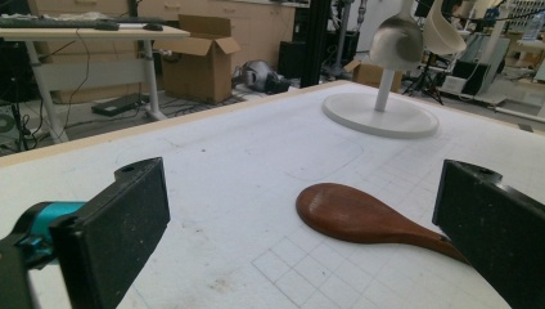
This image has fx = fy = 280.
Q: Out of the point at (486, 144) and the point at (217, 247), which one is the farther away?
A: the point at (486, 144)
Q: Out of the point at (323, 133) and the point at (423, 94), which one is the farther away?
A: the point at (423, 94)
Q: Out of the point at (383, 61) and the point at (172, 250), which one is the farther away?
A: the point at (383, 61)
Q: How far back from the lens is the point at (226, 27), in m?
A: 2.275 m
Q: Between the point at (486, 144) and the point at (217, 247), what's the distance, in m?
A: 0.459 m
Q: Determine the distance from the point at (423, 94) to the point at (383, 61). Use m.
A: 3.123 m
